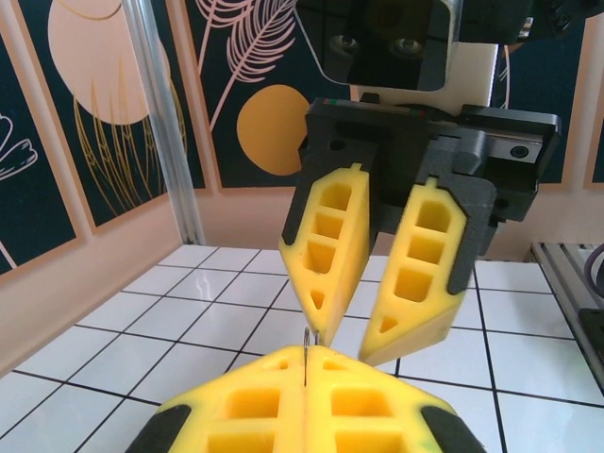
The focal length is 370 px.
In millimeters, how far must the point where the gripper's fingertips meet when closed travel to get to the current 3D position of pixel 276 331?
439

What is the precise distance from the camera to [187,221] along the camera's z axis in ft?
2.92

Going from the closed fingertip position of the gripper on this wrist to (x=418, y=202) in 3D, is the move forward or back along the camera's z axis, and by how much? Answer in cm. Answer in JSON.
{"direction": "forward", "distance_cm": 3.4}

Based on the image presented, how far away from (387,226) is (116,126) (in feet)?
2.27

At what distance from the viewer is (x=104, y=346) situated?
52.9 centimetres

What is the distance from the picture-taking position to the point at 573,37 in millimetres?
544

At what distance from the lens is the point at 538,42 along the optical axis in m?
0.56

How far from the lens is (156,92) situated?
78.0 cm

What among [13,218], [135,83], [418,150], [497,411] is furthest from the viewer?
[135,83]

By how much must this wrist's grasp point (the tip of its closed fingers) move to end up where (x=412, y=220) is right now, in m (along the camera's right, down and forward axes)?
(0.037, -0.037, 0.033)

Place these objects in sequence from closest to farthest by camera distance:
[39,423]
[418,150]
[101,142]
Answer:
[418,150], [39,423], [101,142]

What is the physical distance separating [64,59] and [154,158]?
0.25 metres

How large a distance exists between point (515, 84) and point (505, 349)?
0.41 meters

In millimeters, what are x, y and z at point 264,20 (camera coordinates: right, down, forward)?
(-65, -383, 681)

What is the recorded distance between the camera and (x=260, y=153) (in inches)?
31.00

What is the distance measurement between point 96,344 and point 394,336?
21.39 inches

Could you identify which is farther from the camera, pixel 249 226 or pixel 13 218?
pixel 249 226

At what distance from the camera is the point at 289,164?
77.5 centimetres

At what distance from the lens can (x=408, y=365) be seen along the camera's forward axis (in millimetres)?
433

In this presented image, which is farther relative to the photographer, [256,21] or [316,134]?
[256,21]

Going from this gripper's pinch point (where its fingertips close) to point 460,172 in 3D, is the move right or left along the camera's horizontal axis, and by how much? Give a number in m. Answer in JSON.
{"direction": "right", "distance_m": 0.054}

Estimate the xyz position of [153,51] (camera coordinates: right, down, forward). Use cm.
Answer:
(-30.0, -36.2, 75.6)

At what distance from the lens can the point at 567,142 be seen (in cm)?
59.6

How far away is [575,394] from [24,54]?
82.9cm

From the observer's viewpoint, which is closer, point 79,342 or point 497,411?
point 497,411

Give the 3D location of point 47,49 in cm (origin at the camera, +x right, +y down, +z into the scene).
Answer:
(-39.8, -28.2, 58.2)

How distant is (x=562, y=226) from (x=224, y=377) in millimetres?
741
